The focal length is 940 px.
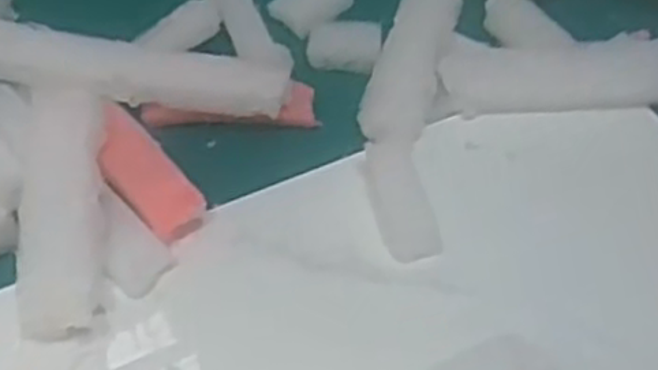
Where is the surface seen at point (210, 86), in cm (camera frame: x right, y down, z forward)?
(-6.5, -5.4, 51.7)

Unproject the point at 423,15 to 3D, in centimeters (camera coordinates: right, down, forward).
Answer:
(5.5, -9.8, 54.1)

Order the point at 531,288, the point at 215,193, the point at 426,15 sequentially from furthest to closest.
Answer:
1. the point at 426,15
2. the point at 215,193
3. the point at 531,288

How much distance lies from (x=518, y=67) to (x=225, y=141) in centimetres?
17.0

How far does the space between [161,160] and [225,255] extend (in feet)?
0.190

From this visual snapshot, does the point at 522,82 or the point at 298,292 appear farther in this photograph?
the point at 522,82

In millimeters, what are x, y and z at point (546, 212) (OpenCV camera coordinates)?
(111, 14, 475)

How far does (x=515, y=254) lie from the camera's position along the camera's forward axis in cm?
45.9

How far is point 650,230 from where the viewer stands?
45.9cm

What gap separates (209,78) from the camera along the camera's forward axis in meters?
0.522

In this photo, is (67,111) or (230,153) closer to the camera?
(67,111)

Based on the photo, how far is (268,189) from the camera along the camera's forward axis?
0.491 metres

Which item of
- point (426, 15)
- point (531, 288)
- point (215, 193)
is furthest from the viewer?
point (426, 15)

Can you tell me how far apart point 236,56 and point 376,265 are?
0.159 meters

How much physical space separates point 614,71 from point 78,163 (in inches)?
11.71

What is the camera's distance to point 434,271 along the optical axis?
0.453 m

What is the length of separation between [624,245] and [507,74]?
0.402 feet

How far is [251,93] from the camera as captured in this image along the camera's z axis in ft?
1.670

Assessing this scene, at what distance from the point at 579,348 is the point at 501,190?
97 mm

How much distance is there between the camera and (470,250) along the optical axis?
0.459 m

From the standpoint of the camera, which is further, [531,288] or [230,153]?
[230,153]

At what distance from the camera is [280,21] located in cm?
58.1

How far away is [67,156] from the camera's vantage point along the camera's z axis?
45.0cm
